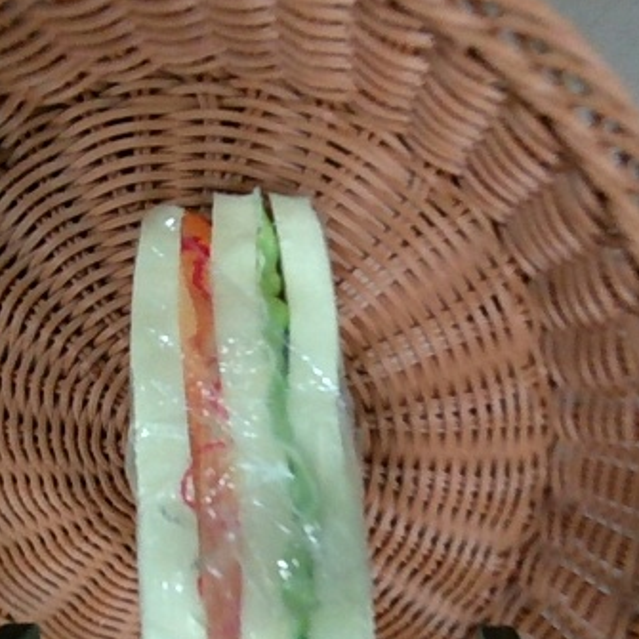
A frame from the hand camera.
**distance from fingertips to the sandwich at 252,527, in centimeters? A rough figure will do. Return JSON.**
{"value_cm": 3}

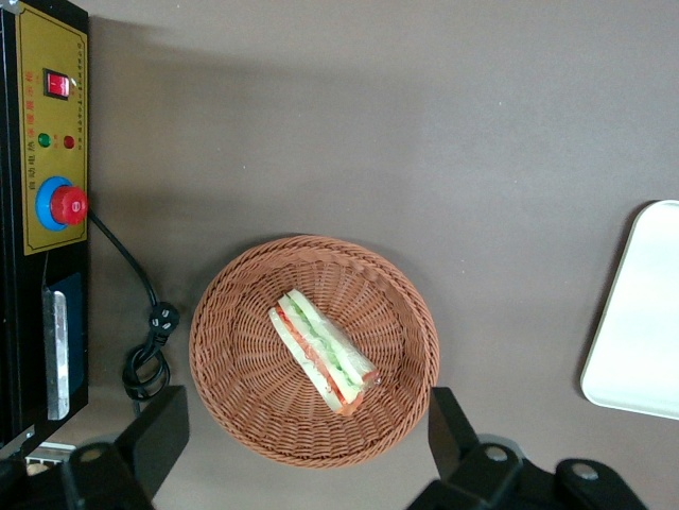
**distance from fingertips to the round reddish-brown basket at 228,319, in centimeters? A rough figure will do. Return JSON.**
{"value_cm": 37}

